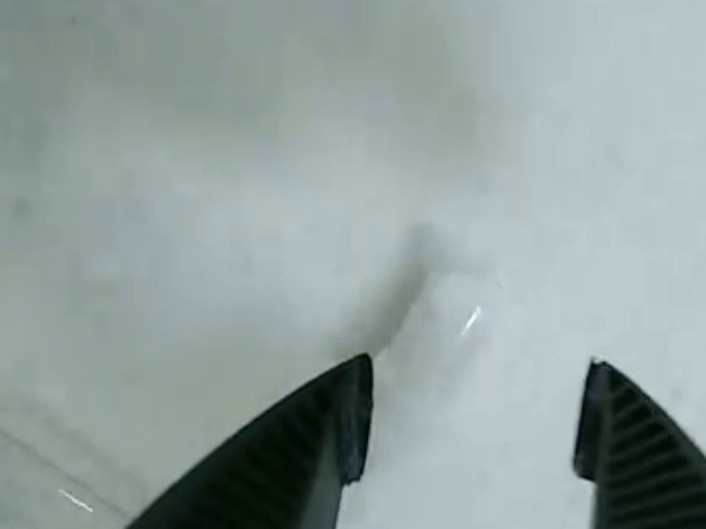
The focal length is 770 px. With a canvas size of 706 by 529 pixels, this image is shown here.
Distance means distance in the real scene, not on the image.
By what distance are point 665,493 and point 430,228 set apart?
79 millimetres

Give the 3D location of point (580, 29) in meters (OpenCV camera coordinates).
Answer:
(0.042, -0.043, 0.141)

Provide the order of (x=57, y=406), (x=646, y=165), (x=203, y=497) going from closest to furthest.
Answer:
1. (x=203, y=497)
2. (x=646, y=165)
3. (x=57, y=406)

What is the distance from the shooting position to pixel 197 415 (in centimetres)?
19.4

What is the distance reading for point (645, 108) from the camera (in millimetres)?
144

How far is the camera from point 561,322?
0.539ft

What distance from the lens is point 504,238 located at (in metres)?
0.159

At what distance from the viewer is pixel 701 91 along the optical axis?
141 mm

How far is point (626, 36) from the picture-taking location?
14.0 centimetres

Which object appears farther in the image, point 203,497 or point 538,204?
point 538,204

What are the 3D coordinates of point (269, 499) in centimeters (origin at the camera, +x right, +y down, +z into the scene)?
(-1.1, 3.1, 10.3)

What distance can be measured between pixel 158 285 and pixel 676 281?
114 mm

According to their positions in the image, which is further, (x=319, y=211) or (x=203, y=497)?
(x=319, y=211)

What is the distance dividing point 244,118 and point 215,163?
0.48 inches

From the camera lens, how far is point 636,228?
15.3 cm

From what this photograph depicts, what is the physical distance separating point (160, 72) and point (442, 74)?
0.057 meters

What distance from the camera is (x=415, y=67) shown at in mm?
149

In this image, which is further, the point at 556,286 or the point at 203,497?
the point at 556,286

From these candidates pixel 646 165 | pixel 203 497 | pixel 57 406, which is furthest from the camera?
pixel 57 406

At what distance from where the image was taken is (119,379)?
0.193 meters

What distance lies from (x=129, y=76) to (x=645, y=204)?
0.107 m

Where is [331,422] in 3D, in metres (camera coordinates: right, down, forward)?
(-0.003, 0.025, 0.120)

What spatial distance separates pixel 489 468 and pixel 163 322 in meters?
0.085
